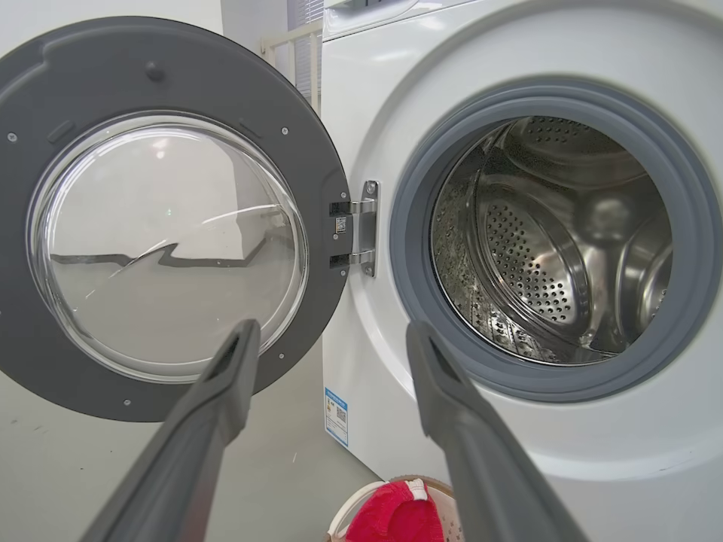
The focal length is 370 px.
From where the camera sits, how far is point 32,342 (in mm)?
359

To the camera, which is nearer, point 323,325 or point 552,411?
point 552,411

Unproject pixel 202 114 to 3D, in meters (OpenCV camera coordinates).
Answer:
(-0.172, -0.170, 0.395)

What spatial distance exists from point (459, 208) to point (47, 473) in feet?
3.324

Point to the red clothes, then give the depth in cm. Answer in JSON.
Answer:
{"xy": [393, 516], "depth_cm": 46.8}

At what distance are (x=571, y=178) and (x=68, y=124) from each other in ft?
2.452

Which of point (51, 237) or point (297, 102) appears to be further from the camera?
point (297, 102)

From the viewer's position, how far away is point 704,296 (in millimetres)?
321

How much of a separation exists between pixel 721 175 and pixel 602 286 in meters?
0.448

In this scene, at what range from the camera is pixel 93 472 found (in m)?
0.652

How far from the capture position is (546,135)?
28.19 inches

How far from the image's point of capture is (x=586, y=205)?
2.311ft

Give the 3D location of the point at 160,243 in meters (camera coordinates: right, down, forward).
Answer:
(-0.225, -0.031, 0.393)

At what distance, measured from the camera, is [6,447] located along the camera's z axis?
68.6cm

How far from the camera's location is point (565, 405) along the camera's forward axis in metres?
0.420

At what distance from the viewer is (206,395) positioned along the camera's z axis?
0.249 ft

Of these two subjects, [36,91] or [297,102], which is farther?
[297,102]

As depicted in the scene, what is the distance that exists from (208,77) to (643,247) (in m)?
0.693
